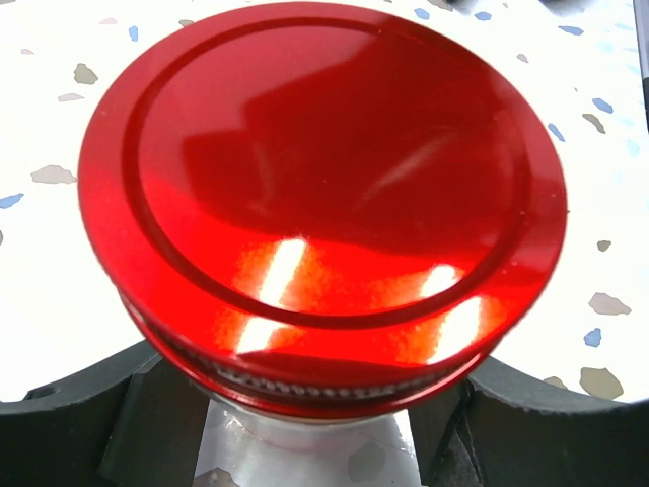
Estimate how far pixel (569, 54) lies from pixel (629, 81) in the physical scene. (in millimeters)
46 millimeters
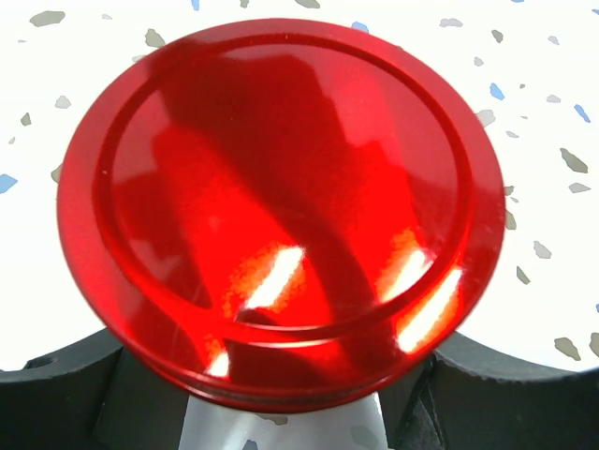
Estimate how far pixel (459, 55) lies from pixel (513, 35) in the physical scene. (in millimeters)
57 millimeters
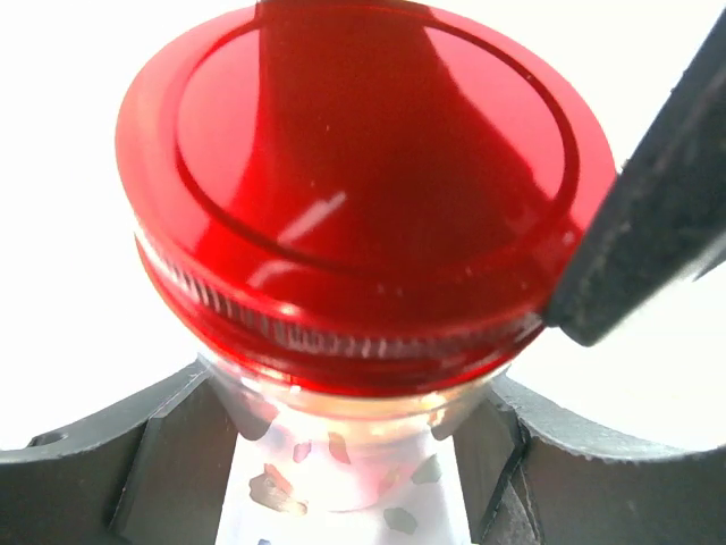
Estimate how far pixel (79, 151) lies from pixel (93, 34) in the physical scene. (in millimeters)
84 millimeters
